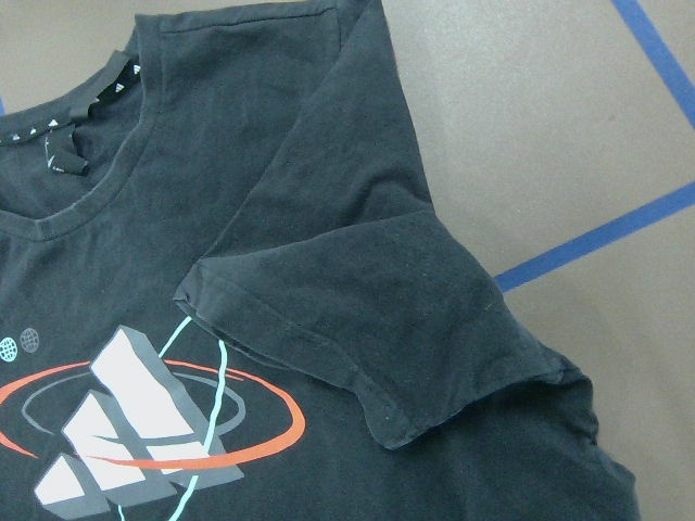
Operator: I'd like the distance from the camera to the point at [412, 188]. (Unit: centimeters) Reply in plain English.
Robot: The camera is 27.6 cm from the point at [412, 188].
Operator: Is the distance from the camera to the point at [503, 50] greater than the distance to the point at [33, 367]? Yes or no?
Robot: No.
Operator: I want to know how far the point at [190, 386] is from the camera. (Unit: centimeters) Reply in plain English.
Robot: Depth: 31.6 cm.
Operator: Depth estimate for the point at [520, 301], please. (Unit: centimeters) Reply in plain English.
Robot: The point at [520, 301] sits about 26.4 cm away.
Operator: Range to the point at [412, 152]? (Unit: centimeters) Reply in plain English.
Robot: The point at [412, 152] sits about 28.0 cm away.
